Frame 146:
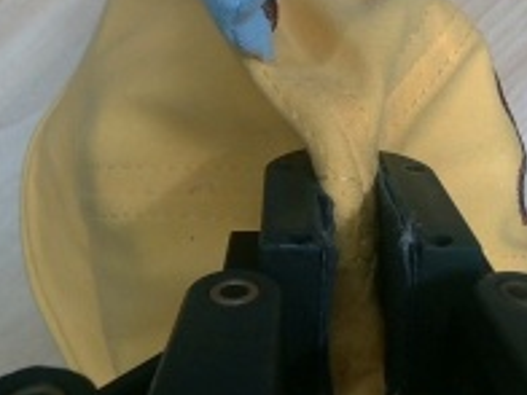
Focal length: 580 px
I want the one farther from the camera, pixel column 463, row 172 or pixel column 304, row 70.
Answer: pixel column 463, row 172
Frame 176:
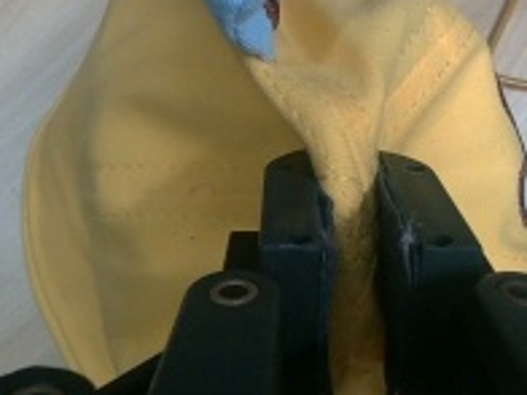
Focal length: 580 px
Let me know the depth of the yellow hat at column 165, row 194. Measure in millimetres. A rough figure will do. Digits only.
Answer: 140
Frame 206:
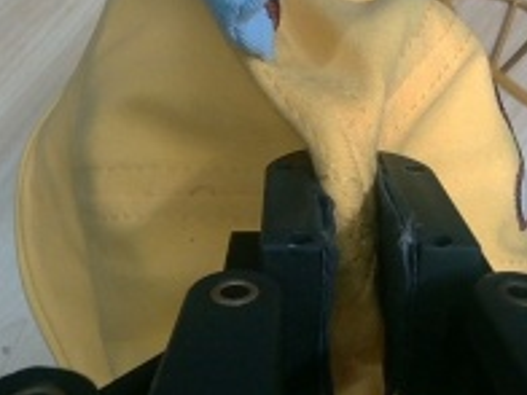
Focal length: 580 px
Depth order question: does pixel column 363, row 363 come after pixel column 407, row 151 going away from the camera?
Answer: Nope.
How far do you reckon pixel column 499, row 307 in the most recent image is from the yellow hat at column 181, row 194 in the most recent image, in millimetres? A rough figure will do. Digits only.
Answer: 85
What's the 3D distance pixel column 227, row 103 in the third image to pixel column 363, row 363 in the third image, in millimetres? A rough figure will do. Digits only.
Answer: 65
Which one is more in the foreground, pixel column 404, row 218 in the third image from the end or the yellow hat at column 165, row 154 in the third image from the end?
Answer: pixel column 404, row 218 in the third image from the end
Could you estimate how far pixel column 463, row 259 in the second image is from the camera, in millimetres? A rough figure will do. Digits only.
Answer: 78
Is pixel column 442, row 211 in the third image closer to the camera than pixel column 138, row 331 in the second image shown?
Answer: Yep.
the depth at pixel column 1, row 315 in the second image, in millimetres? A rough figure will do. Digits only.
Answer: 324
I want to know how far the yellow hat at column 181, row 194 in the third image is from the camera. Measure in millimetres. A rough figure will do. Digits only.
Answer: 139
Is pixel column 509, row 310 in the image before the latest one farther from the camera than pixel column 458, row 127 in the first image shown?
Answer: Nope.
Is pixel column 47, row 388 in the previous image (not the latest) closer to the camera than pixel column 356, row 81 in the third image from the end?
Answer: Yep.
